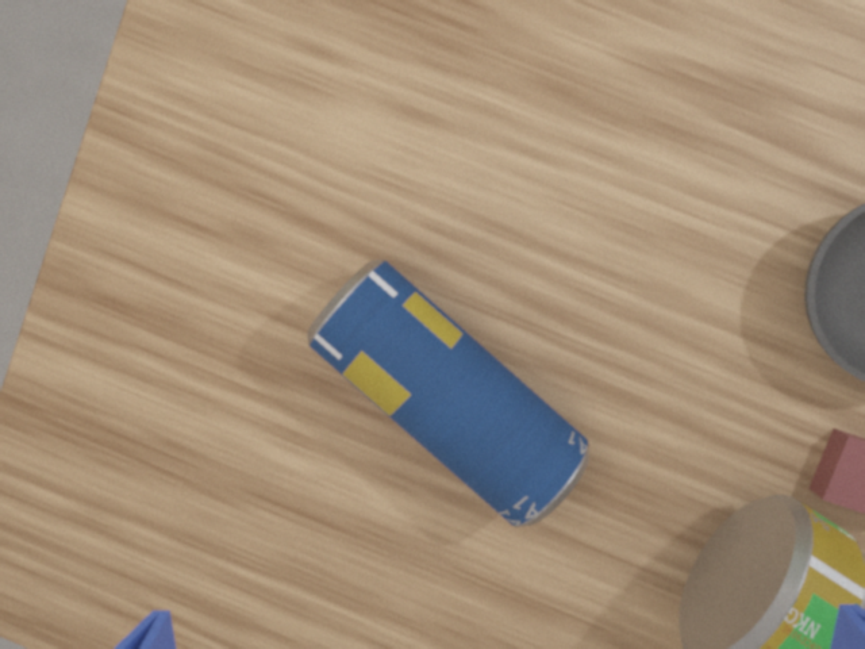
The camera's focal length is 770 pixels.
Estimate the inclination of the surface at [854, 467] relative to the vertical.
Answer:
About 90 deg.
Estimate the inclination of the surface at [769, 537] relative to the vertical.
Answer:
About 0 deg.
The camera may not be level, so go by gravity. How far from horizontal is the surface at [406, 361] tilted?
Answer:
About 6 deg.
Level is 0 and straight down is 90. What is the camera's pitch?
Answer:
About 82 deg.
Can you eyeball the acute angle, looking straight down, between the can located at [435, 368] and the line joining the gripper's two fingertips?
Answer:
About 42 deg.
